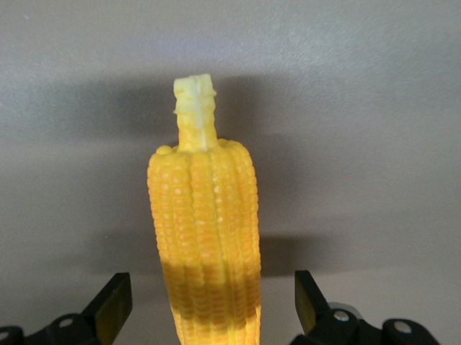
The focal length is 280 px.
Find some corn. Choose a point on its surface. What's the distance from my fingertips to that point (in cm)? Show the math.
Where the fingertips would meet: pixel (213, 274), depth ≈ 16.4 cm
Corn: pixel (200, 179), depth ≈ 11.8 cm
Forward = object depth − fingertip depth = 11.8 − 16.4 = -4.6 cm
Right of the fingertips ≈ -0.2 cm
Down from the fingertips ≈ -5.7 cm
Total distance = √(forward² + right² + down²) = √((-4.6)² + (-0.2)² + (-5.7)²) = 7.3 cm
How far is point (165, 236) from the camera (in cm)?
12.8
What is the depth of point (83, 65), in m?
0.136
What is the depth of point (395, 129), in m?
0.140
